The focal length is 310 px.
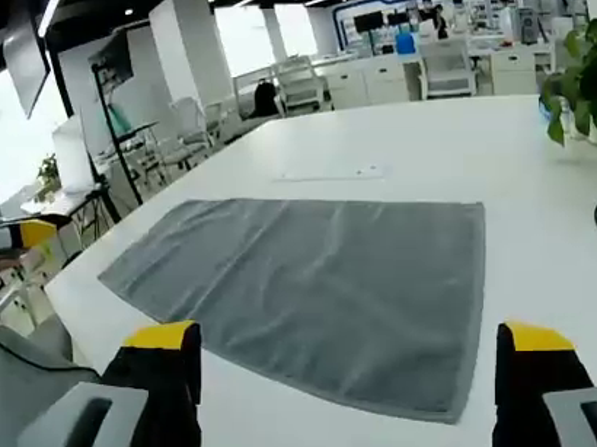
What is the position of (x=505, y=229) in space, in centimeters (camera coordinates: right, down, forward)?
(28.1, 1.5, 35.4)

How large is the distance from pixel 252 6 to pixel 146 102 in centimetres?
311.4

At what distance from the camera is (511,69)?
1.850 meters

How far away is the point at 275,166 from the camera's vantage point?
0.831 metres

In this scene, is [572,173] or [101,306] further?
[101,306]

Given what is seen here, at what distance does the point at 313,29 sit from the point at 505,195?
6.637m

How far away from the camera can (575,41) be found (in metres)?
0.316

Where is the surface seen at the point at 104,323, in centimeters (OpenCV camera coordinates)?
(-34.7, 18.4, 44.7)

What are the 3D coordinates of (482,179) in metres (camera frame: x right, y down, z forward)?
(0.322, -0.072, 0.471)

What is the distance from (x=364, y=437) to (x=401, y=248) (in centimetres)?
25.6

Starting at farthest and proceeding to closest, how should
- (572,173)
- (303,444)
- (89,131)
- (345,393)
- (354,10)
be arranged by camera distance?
(354,10), (89,131), (572,173), (345,393), (303,444)

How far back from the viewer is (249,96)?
309.5 centimetres

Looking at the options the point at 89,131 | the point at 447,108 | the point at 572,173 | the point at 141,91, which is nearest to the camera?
the point at 572,173

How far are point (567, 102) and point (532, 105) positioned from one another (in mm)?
426

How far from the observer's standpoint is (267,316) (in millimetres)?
373

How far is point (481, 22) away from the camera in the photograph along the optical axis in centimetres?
416.4

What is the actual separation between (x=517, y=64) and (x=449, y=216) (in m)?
2.422

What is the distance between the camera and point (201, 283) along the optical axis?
1.543ft

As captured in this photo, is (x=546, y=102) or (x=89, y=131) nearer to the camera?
(x=546, y=102)

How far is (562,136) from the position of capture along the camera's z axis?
0.404 metres

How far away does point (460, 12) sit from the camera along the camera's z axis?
13.487 feet

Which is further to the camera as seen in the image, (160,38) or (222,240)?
(160,38)

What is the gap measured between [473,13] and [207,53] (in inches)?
195.12
